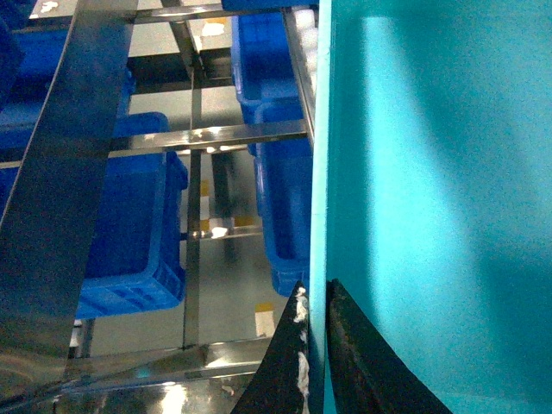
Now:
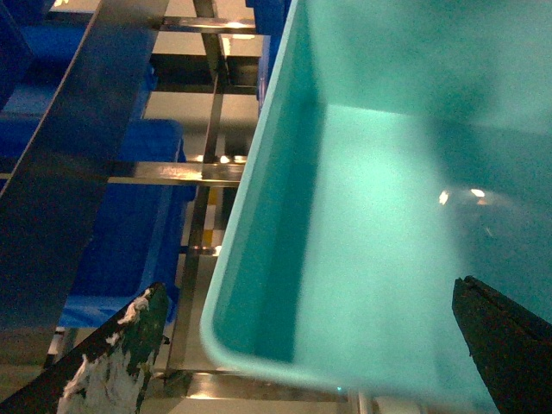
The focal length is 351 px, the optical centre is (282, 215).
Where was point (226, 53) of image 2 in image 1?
[199, 49]
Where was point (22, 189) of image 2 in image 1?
[40, 152]
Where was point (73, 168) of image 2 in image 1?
[78, 140]
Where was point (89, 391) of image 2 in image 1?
on the gripper
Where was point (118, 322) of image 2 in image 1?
on the gripper
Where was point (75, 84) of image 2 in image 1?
[69, 66]
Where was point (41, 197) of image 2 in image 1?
[56, 162]
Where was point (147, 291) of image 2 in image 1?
on the gripper
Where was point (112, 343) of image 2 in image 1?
on the gripper
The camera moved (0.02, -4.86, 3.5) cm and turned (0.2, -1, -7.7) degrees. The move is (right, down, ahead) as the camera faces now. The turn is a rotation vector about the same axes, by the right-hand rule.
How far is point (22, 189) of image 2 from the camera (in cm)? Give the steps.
In image 1: (40, 152)
Lens distortion: small
Corrected for the turn = (40, 152) rotated by (-0.2, 1, 7.7) degrees = (59, 123)
Shift in y = 123 − 189 = -66 px
Pixels from centre = 123 − 215 = -92 px
Depth = (focal length × move down − pixels from centre × move ahead) ÷ shift = (351 × (-4.86) − (-92) × 3.5) ÷ (-66) = (-1705.86 − (-322)) ÷ (-66) = -1383.86 ÷ (-66) = 21.0 cm
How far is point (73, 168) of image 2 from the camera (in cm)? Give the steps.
In image 1: (78, 140)
Lens distortion: small
Corrected for the turn = (78, 140) rotated by (-0.2, 1, 7.7) degrees = (98, 116)
Shift in y = 116 − 168 = -52 px
Pixels from centre = 116 − 215 = -99 px
Depth = (focal length × move down − pixels from centre × move ahead) ÷ shift = (351 × (-4.86) − (-99) × 3.5) ÷ (-52) = (-1705.86 − (-346.5)) ÷ (-52) = -1359.36 ÷ (-52) = 26.1 cm
